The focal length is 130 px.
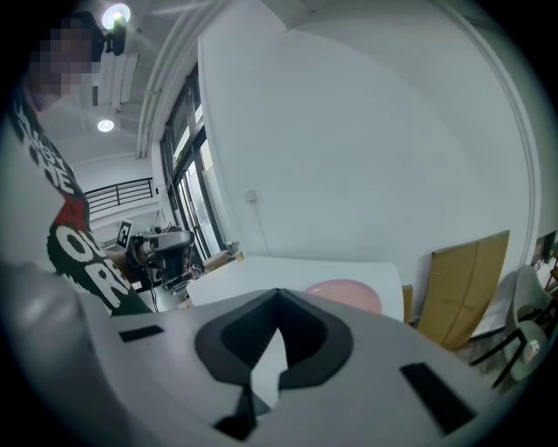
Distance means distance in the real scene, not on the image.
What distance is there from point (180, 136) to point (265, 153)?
3.054 m

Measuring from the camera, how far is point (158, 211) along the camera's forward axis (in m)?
3.274

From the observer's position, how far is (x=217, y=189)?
1799 millimetres

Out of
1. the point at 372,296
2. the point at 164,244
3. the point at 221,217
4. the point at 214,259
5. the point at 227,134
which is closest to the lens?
the point at 164,244

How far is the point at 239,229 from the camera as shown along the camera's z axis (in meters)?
1.196

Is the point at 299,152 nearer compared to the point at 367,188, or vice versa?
the point at 367,188

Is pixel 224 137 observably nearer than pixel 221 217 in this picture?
Yes

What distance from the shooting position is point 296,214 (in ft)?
2.697

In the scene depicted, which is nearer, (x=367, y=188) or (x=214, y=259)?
(x=367, y=188)

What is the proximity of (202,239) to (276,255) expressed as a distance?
85.35 inches

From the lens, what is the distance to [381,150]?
475mm

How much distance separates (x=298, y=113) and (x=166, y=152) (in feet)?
14.075

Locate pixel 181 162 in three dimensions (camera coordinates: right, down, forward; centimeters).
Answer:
(-198.1, -122.1, 213.0)

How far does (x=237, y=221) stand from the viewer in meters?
1.182

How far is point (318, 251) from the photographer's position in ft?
2.644

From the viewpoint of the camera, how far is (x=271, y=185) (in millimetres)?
867

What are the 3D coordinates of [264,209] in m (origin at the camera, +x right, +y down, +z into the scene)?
(-0.119, -0.102, 0.964)

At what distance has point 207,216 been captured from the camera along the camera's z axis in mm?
2103

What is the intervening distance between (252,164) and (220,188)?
0.495 m

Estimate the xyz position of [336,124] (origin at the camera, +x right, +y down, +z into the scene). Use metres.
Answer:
(0.285, -0.504, 0.544)

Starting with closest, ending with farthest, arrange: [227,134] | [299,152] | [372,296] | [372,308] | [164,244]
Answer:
[164,244], [372,308], [372,296], [299,152], [227,134]

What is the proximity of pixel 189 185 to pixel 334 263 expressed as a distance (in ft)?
9.429

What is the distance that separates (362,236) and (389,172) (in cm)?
34.6
